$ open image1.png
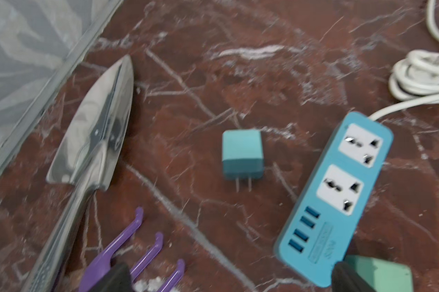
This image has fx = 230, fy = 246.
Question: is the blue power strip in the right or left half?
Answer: right

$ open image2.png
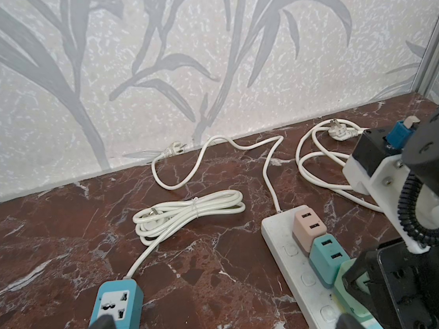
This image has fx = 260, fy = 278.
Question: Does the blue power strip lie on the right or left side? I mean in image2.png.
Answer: left

